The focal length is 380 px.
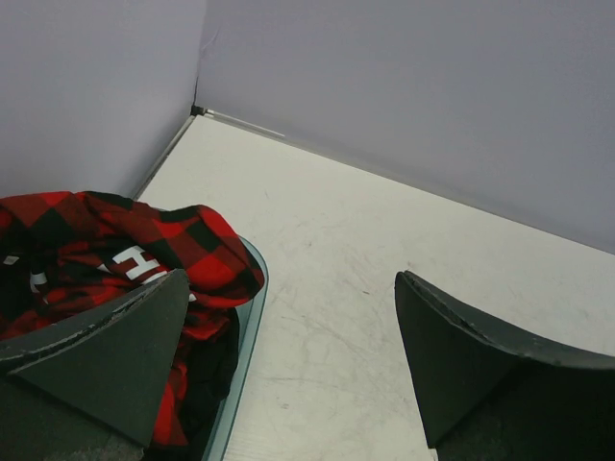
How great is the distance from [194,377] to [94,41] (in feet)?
1.167

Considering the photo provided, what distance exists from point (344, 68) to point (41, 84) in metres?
0.559

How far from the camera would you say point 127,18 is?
0.435m

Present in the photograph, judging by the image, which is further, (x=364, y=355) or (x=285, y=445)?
(x=364, y=355)

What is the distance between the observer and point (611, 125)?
2.441 ft

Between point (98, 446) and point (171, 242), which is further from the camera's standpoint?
point (171, 242)

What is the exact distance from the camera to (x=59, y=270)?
1.098 feet

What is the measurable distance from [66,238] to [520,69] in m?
0.779

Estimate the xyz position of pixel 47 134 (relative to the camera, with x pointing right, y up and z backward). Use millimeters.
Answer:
(-245, 95, -358)

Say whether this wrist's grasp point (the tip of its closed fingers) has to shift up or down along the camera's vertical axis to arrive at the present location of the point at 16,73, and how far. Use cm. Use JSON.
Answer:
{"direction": "up", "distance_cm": 14.4}

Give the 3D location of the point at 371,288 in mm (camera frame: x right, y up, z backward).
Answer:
(111, -89, -621)

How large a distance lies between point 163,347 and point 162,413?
0.234 meters

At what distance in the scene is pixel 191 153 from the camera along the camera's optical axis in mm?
727

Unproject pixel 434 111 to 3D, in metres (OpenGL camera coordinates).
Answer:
(0.272, 0.254, -0.783)

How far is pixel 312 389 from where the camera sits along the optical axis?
474 millimetres

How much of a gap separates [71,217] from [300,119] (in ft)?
1.971

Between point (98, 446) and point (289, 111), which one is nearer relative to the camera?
point (98, 446)

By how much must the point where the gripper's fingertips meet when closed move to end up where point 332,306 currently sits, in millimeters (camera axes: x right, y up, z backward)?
(47, -93, -422)

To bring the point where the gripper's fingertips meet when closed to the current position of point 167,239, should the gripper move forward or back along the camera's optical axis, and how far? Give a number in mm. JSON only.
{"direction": "forward", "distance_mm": 213}

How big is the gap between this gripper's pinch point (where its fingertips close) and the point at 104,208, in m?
0.263

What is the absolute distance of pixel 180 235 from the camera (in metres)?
0.374

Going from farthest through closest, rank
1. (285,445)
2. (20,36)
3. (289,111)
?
1. (289,111)
2. (285,445)
3. (20,36)

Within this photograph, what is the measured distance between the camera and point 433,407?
10.6cm

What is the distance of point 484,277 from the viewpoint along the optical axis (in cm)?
72.4

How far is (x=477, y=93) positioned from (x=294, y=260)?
497 mm

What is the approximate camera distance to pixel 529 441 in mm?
64

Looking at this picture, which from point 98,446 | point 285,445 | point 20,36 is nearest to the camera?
point 98,446
